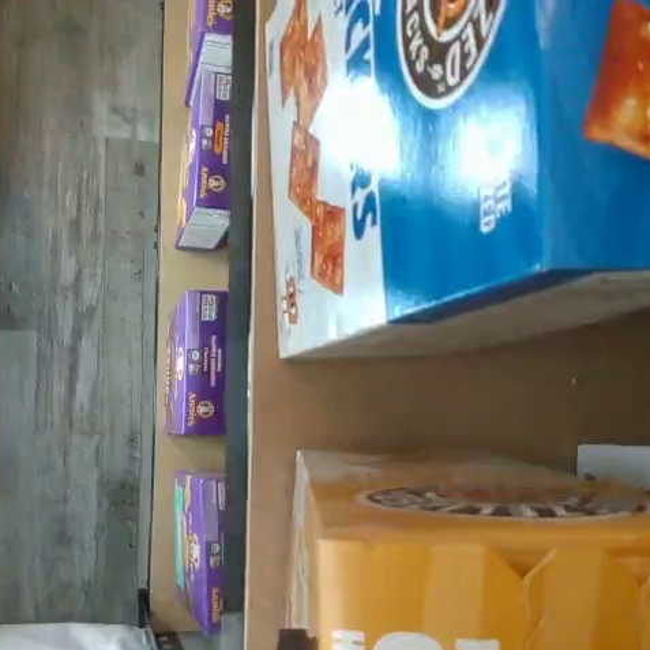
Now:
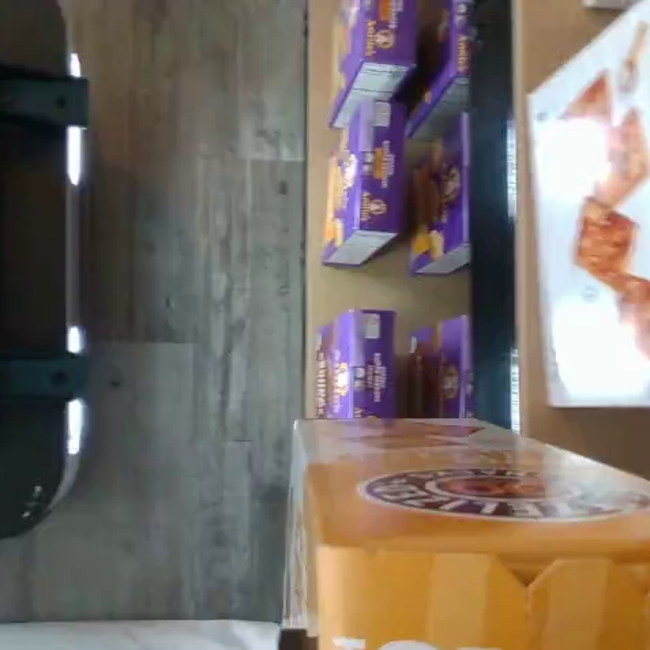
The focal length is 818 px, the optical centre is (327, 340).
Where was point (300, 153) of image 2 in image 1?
[157, 132]
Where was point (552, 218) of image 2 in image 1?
[277, 152]
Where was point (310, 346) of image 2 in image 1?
[161, 334]
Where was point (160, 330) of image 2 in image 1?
[0, 316]
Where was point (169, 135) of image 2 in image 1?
[15, 110]
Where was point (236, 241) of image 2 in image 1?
[87, 224]
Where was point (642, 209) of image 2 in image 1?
[321, 124]
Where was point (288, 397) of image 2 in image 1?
[141, 387]
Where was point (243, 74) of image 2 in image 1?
[97, 49]
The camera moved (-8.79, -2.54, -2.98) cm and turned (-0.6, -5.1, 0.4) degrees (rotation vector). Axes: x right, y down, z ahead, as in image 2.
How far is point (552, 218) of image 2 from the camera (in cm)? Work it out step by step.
In image 1: (277, 152)
Lens distortion: small
With the camera's turn undone = (277, 152) rotated by (0.6, 5.1, -0.4) degrees = (349, 143)
Shift in x = 349 − 552 = -203 px
Pixels from centre = 349 − 327 = 22 px
Depth = (focal length × move right − pixels from centre × move ahead) / shift = (818 × (-8.79) − 22 × (-2.98)) / (-203) = (-7190.22 − (-65.56)) / (-203) = -7124.66 / (-203) = 35.1 cm
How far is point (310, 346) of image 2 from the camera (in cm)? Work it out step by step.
In image 1: (161, 334)
Lens distortion: small
With the camera's turn undone = (161, 334) rotated by (0.6, 5.1, -0.4) degrees = (236, 326)
Shift in x = 236 − 310 = -74 px
Pixels from centre = 236 − 327 = -91 px
Depth = (focal length × move right − pixels from centre × move ahead) / shift = (818 × (-8.79) − (-91) × (-2.98)) / (-74) = (-7190.22 − 271.18) / (-74) = -7461.4 / (-74) = 100.8 cm
